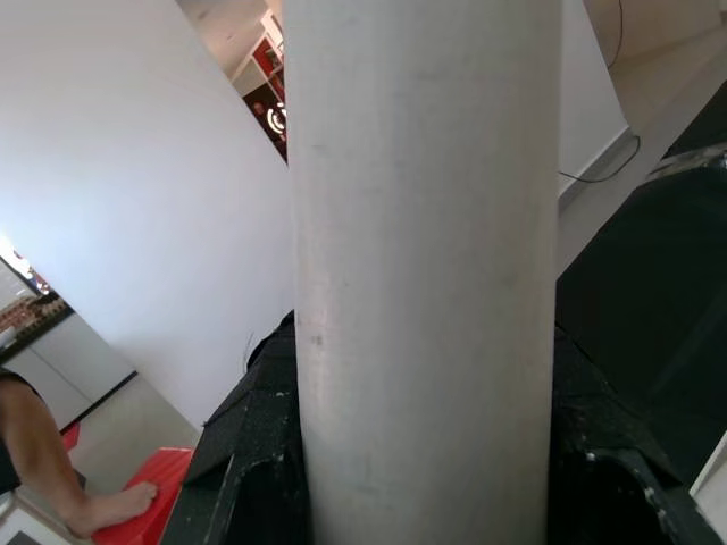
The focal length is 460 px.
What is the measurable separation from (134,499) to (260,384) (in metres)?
1.093

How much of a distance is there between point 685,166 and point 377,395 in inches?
24.00

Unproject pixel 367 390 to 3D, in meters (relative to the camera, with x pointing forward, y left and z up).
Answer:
(0.055, 0.000, -0.015)

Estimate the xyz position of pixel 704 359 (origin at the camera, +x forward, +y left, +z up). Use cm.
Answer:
(32.1, -23.5, -6.5)

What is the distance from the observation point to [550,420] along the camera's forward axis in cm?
6.3

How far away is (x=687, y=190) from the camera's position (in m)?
0.489

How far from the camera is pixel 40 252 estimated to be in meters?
1.030

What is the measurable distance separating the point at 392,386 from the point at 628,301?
41.7cm

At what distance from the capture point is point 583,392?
0.216 feet

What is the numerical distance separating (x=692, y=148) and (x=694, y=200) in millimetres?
125

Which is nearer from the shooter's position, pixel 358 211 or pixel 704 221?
pixel 358 211

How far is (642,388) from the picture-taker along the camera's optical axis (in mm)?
329

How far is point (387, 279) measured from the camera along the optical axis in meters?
0.054

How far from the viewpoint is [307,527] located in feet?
0.207

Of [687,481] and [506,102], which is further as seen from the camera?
[687,481]

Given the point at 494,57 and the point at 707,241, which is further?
the point at 707,241

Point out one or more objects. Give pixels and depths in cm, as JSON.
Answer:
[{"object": "leg", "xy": [426, 283], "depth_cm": 5.3}]

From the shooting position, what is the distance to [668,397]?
1.025ft
